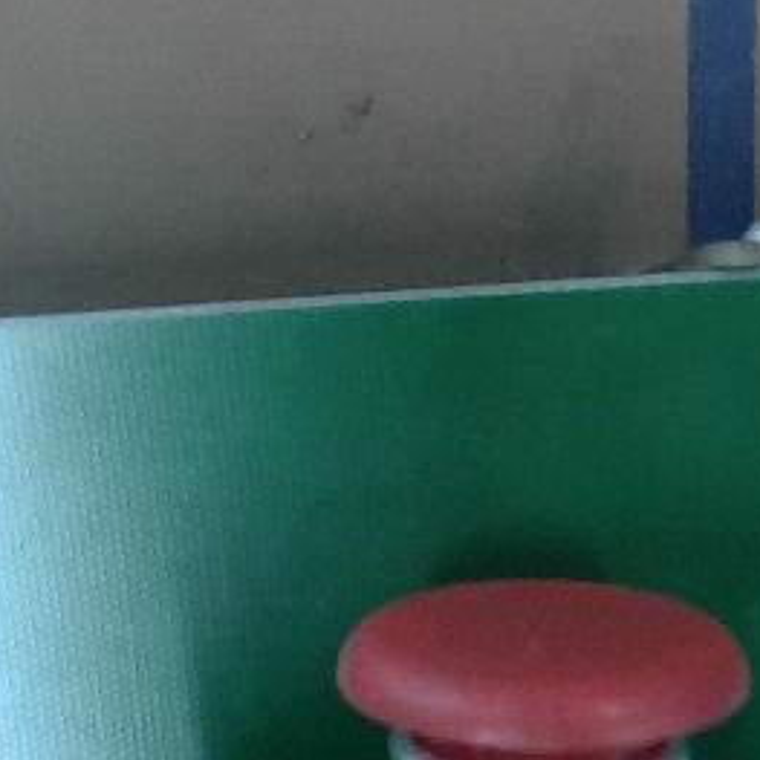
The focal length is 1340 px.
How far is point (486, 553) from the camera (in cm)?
15.2
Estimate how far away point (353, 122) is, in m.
0.213
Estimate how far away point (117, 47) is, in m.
0.213
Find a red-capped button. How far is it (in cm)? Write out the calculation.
Position in the image: (521, 680)
Opposite edges: (339, 681), (746, 681)
Size in pixels = 746 - 339 = 407 px
True size ~ 4.1 cm
Depth = focal length * true size / size in pixels = 1340 * 4.1 / 407 = 13.5 cm
